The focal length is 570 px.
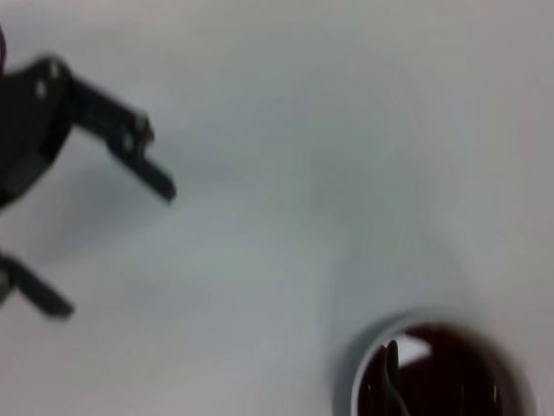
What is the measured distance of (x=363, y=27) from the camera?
385 mm

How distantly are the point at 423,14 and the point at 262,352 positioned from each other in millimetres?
243

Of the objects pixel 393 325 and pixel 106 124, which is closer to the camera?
pixel 106 124

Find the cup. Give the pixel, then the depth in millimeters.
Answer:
(444, 379), 319 millimeters

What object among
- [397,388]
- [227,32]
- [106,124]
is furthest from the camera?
[227,32]

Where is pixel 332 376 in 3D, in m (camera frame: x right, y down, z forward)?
(0.032, 0.095, 0.326)

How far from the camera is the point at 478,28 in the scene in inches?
14.86

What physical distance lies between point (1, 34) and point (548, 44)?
0.367m

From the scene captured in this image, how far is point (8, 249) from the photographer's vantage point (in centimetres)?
36.2

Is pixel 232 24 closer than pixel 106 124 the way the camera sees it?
No

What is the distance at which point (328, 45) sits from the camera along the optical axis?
15.09 inches

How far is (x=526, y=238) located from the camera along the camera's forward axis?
1.111 feet

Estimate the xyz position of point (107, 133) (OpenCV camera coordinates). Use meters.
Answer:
(-0.070, -0.031, 0.241)

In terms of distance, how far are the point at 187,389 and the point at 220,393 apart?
0.063ft

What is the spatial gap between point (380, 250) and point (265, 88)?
5.13 inches

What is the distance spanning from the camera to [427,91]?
0.369m

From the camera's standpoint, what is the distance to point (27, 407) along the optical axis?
33.4 cm

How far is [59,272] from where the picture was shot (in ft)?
1.165
